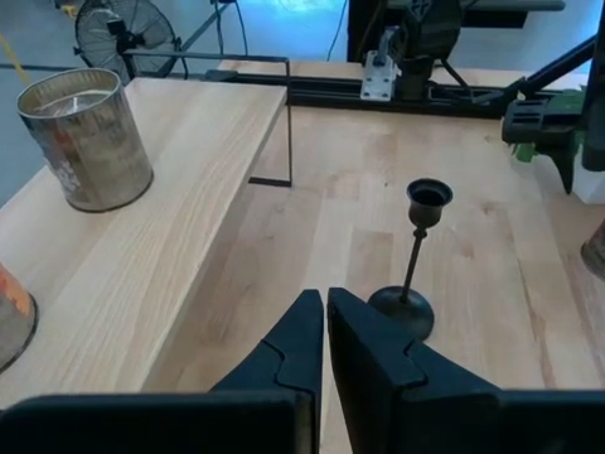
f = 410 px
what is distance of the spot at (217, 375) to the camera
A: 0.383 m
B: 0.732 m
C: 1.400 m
A
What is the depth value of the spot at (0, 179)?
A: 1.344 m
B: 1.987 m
B
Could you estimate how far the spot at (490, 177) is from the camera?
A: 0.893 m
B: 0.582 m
B
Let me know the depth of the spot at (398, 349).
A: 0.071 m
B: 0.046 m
A
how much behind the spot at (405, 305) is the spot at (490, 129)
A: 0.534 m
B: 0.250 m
B
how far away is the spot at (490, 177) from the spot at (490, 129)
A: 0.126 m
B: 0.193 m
A
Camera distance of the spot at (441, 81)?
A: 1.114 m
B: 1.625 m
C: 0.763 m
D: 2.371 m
C
